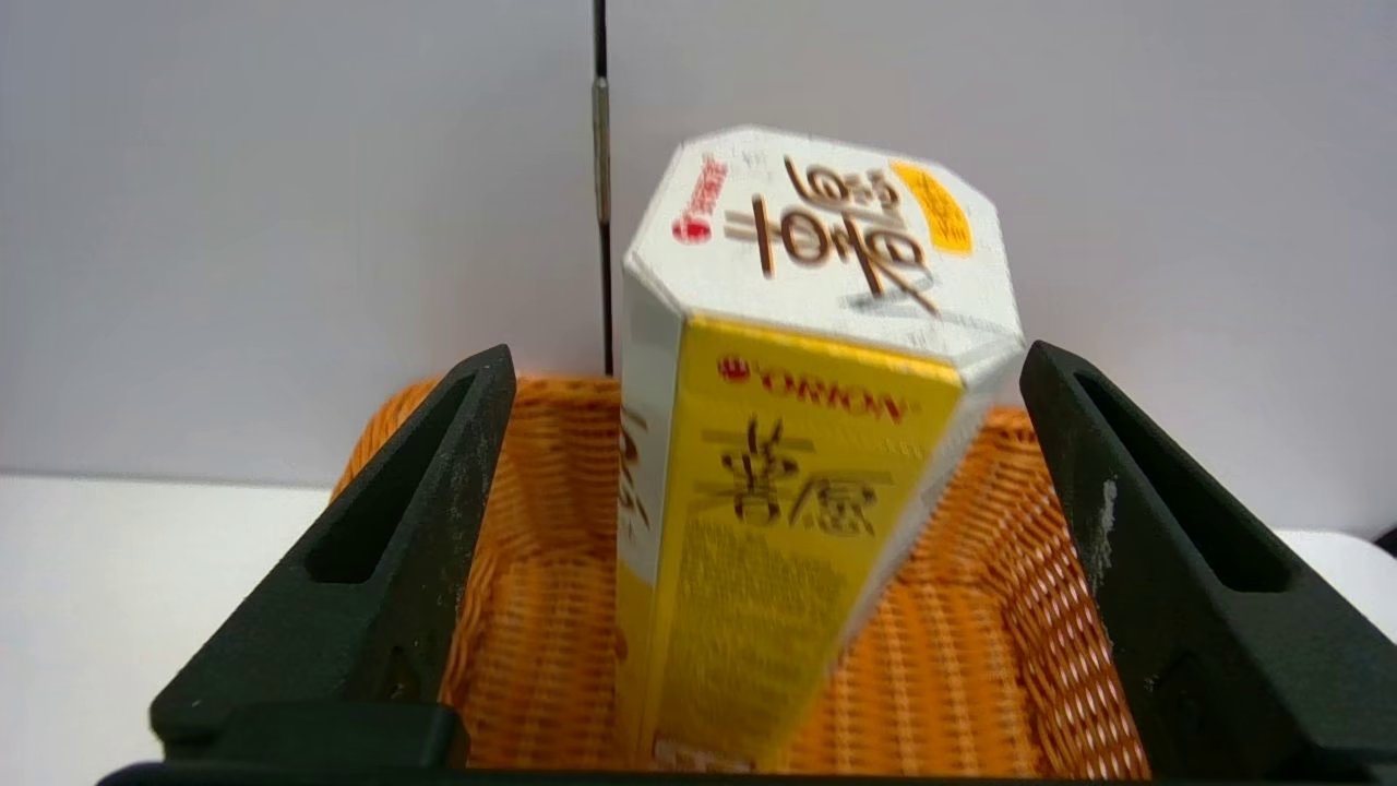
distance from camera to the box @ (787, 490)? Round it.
~5in.
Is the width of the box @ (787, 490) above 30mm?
Yes.
